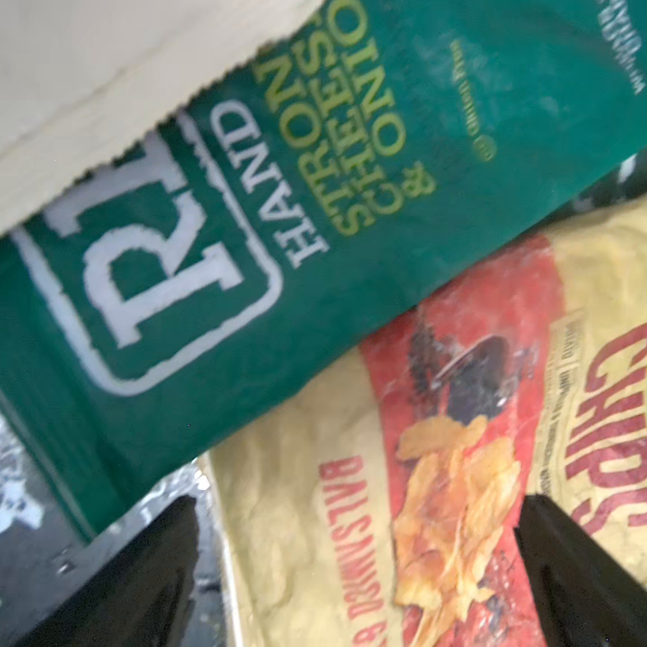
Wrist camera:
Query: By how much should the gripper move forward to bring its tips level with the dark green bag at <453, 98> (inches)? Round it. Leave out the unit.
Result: 3
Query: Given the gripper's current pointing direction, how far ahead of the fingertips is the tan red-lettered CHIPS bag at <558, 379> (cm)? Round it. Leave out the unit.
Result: 6
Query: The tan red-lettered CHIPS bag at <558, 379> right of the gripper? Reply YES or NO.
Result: YES
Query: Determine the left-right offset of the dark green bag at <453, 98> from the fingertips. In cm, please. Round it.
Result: 3 right
